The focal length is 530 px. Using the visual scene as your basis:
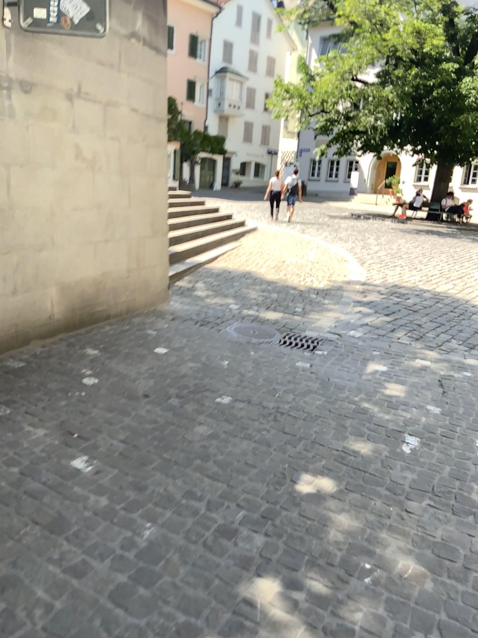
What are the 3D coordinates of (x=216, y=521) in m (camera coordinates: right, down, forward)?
(-0.10, 0.85, 2.21)

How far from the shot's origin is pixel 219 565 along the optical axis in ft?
6.43

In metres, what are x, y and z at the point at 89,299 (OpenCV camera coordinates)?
(-1.30, -0.16, 4.57)

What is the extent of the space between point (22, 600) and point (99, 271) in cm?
328

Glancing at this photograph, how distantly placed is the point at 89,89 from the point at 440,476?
3796mm

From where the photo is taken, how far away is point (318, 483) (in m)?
2.56

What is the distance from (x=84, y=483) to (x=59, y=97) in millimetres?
2939

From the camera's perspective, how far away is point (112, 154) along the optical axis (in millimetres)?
4676

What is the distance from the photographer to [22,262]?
3822 mm

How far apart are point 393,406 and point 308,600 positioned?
1.93 meters

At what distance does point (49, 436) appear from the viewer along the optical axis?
271 cm

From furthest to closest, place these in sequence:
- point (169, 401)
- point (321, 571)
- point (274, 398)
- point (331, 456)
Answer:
point (274, 398)
point (169, 401)
point (331, 456)
point (321, 571)

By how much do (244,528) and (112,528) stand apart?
531mm

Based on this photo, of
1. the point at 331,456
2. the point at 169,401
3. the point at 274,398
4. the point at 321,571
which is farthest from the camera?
the point at 274,398

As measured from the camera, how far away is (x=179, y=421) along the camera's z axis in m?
3.03

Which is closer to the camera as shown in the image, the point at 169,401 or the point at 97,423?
the point at 97,423

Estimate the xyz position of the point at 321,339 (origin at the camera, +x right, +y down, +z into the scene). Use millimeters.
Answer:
(760, 204, 4957)

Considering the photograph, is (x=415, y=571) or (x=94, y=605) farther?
(x=415, y=571)

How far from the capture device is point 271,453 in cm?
279

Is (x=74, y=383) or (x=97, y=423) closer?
(x=97, y=423)

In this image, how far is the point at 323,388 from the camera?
3.77 metres

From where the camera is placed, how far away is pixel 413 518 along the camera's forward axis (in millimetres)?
2365

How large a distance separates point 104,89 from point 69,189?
97 centimetres
